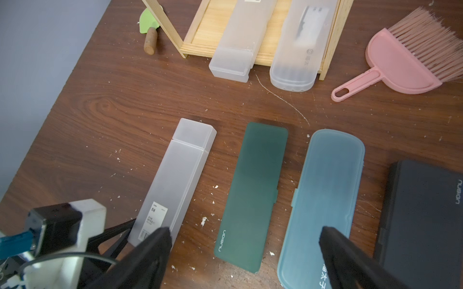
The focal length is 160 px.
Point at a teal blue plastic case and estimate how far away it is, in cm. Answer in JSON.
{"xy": [325, 194], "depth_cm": 23.3}
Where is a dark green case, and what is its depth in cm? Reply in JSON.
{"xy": [240, 243], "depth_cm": 23.3}
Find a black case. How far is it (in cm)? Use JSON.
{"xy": [418, 246], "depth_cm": 19.0}
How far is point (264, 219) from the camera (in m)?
0.235
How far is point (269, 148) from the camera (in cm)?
26.3
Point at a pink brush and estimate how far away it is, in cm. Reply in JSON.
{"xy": [413, 53], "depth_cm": 26.6}
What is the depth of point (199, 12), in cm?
40.2
